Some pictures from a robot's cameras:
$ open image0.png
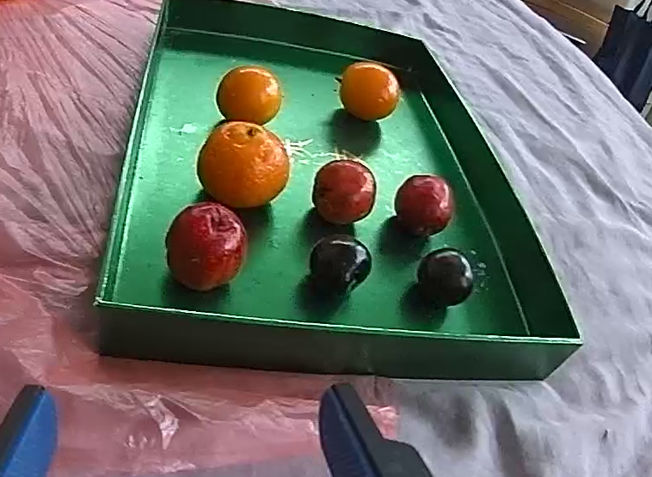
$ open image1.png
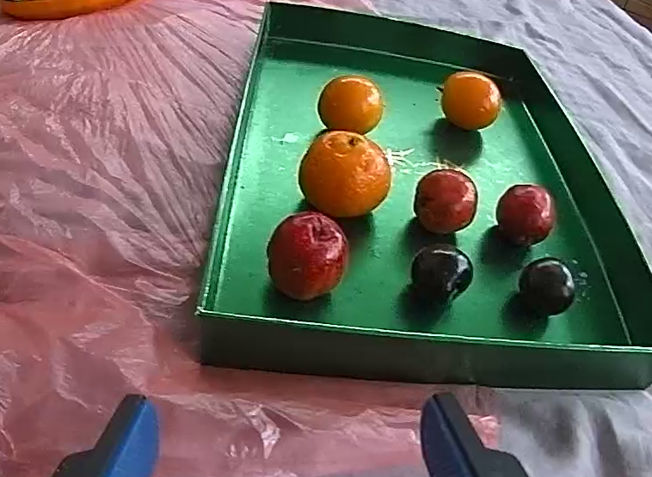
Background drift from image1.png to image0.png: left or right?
left
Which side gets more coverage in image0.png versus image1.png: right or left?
right
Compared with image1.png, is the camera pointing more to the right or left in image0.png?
right
